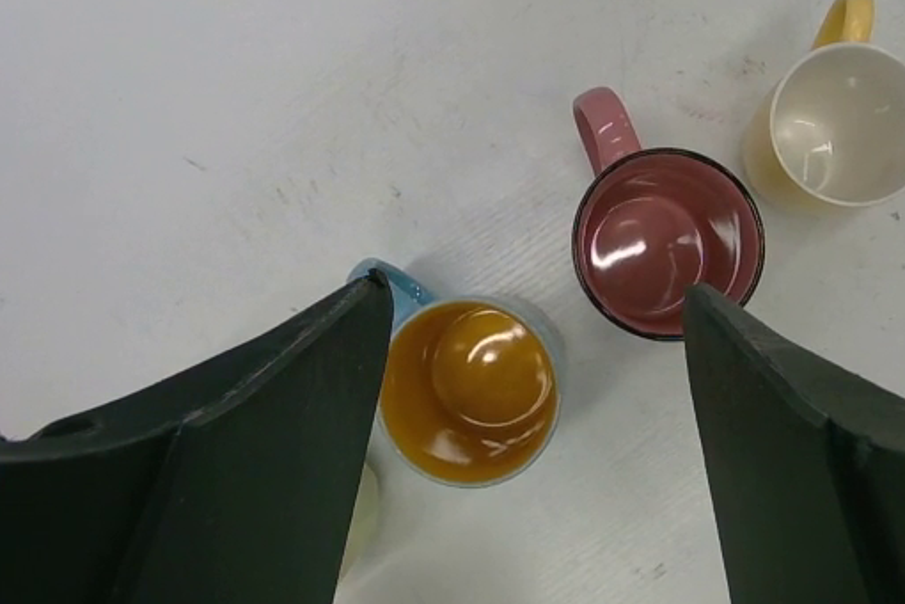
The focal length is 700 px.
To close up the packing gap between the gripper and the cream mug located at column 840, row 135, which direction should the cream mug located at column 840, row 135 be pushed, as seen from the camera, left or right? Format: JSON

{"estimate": "left"}

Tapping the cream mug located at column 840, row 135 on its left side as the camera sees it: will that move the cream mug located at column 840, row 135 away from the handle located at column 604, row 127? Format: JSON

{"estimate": "yes"}

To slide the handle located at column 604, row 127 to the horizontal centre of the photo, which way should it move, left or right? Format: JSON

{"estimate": "left"}

